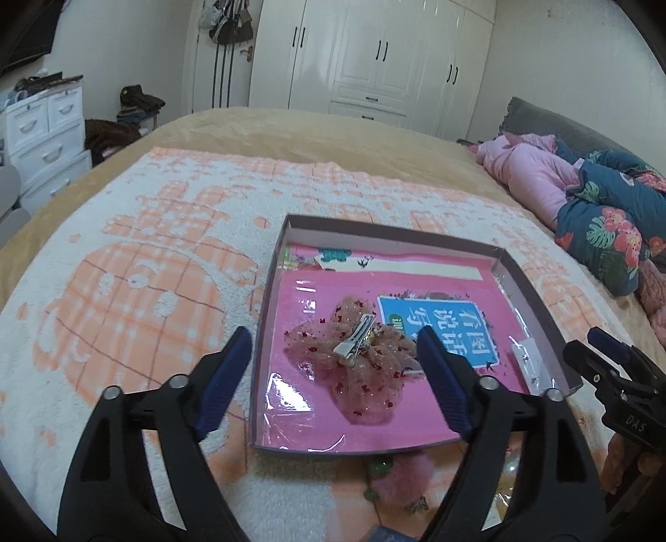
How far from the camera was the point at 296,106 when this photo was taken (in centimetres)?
213.0

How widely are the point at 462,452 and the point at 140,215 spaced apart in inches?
17.34

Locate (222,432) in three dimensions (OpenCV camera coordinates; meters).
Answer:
(-0.071, 0.107, 0.128)

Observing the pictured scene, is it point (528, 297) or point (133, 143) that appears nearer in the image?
point (528, 297)

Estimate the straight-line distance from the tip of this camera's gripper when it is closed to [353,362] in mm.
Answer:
42

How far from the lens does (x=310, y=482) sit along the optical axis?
0.373ft

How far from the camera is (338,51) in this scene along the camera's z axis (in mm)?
1794

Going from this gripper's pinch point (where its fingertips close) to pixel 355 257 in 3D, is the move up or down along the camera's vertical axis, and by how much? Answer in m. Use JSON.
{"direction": "up", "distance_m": 0.045}

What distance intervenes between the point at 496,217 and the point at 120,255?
69.3 cm

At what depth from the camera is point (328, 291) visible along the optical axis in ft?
0.799

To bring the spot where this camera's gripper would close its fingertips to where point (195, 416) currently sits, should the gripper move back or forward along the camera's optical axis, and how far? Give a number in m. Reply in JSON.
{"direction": "back", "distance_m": 0.073}

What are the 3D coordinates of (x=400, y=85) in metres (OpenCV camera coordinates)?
(0.673, -1.791, 2.037)

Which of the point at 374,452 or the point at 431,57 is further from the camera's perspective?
the point at 431,57

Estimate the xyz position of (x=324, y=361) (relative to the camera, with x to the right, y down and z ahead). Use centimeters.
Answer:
(-0.5, 6.4, 16.4)

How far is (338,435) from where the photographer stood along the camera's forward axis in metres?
0.142

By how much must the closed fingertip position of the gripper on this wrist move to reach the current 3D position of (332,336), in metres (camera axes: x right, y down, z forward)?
(0.000, 0.015, 0.044)

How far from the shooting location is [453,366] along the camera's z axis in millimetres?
79

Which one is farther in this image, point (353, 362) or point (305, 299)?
point (305, 299)

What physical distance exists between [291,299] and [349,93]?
252.2 centimetres

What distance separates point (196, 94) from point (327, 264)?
3.286 meters

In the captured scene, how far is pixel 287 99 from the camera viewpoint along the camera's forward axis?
206.9cm

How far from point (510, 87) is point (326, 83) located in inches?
72.35

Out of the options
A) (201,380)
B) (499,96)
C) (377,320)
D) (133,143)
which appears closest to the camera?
(201,380)

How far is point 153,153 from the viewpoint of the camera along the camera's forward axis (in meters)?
0.461

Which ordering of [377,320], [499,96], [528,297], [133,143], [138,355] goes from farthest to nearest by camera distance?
[499,96] > [133,143] > [528,297] > [377,320] > [138,355]

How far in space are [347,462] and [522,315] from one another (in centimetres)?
27.2

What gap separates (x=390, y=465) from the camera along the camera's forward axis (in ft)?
0.351
